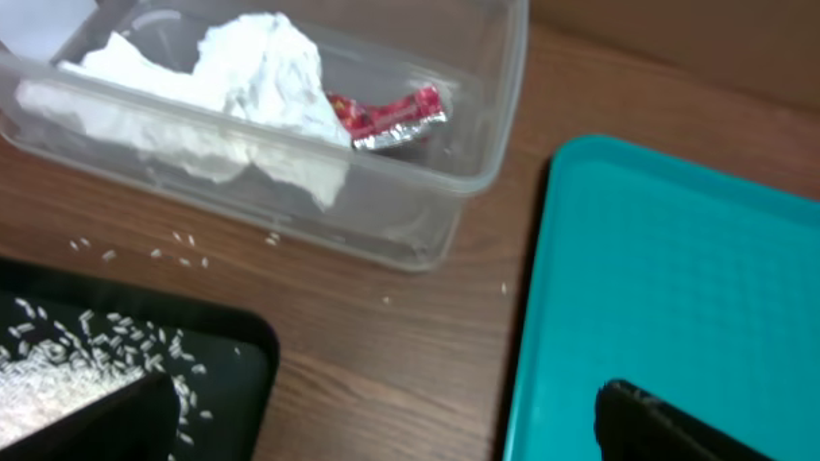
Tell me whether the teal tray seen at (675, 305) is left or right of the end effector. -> Confirmed: right.
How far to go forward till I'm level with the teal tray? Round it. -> About 19cm.
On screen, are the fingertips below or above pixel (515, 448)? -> In the picture, the fingertips are above pixel (515, 448).
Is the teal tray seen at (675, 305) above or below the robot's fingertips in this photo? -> The teal tray seen at (675, 305) appears above the robot's fingertips in the photo.
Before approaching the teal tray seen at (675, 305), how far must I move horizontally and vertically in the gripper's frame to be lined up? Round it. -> You'd move 21cm to the right and 11cm down.
